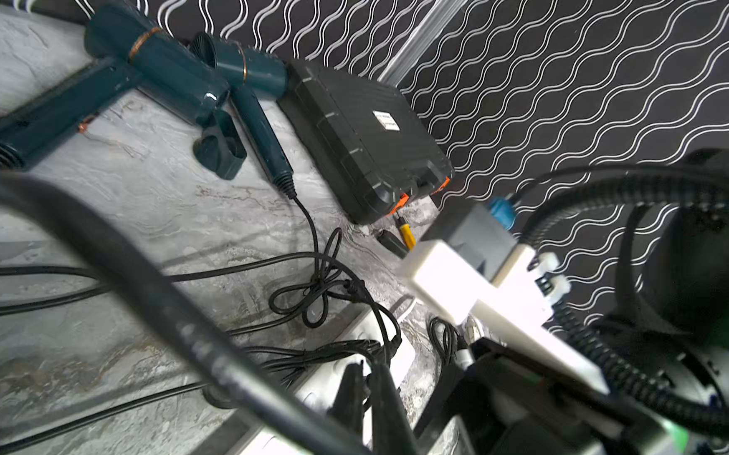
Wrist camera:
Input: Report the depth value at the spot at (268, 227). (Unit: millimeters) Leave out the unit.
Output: 336
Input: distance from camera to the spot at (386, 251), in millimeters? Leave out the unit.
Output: 459
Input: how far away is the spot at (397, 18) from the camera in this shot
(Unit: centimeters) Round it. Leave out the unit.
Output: 61
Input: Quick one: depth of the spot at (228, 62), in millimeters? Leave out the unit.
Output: 347
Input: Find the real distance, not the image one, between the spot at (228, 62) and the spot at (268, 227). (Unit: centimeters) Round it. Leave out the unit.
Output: 20
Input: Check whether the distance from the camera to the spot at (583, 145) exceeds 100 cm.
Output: no
